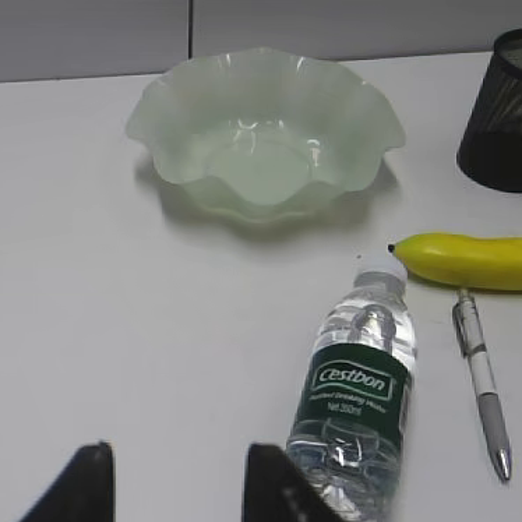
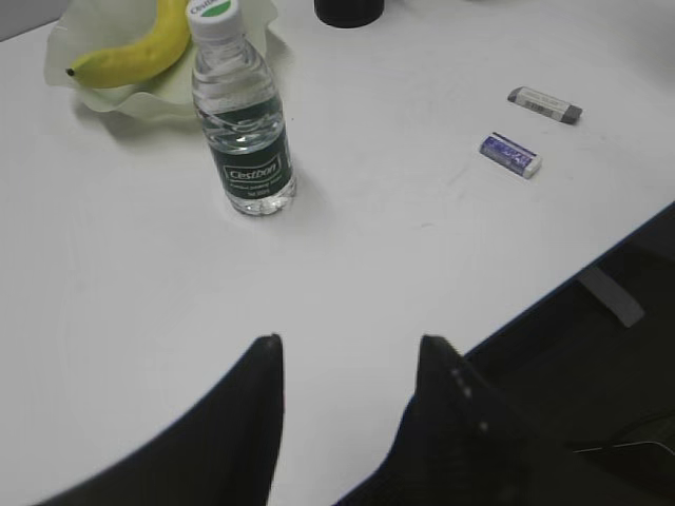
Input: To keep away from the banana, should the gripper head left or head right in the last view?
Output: right
